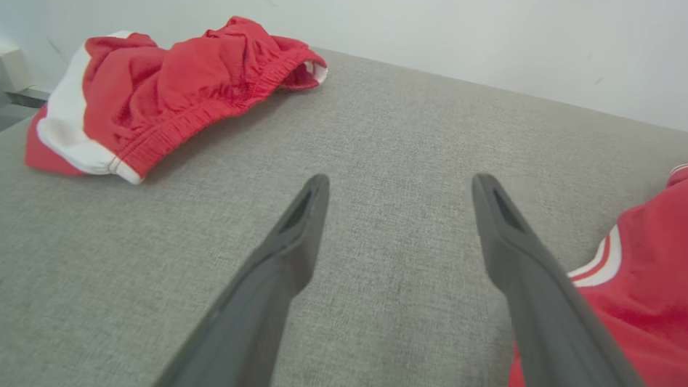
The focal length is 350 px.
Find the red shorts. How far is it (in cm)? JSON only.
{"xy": [171, 87], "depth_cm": 23.4}
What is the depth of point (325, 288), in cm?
18.5
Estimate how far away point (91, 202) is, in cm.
20.6
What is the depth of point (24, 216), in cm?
19.3
